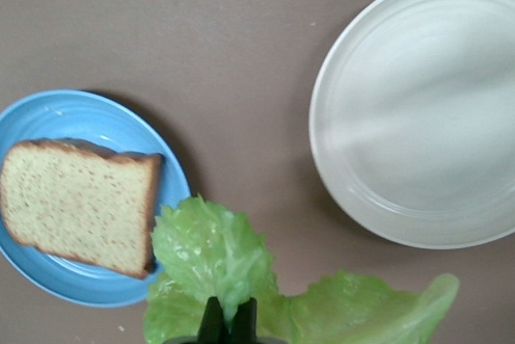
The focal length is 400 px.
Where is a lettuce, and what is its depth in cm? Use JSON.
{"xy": [348, 315], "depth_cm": 16.7}
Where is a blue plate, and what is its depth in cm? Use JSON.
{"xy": [57, 112], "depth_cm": 33.4}
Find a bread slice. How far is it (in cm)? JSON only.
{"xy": [76, 200], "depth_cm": 34.6}
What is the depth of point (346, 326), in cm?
16.4
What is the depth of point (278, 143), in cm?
33.1
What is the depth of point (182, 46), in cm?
32.0
